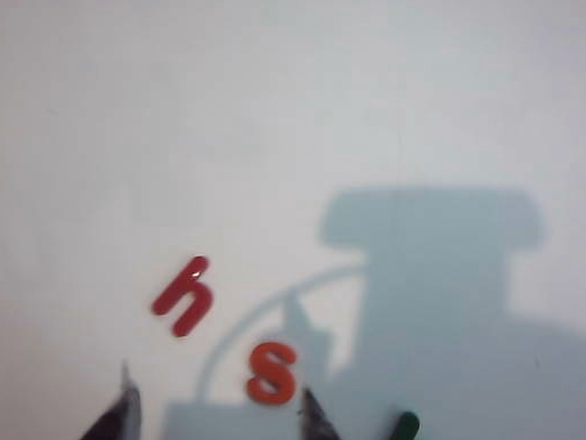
To grasp the orange-red letter at 271,358, what opening width is needed? Answer: 1.6 cm wide.
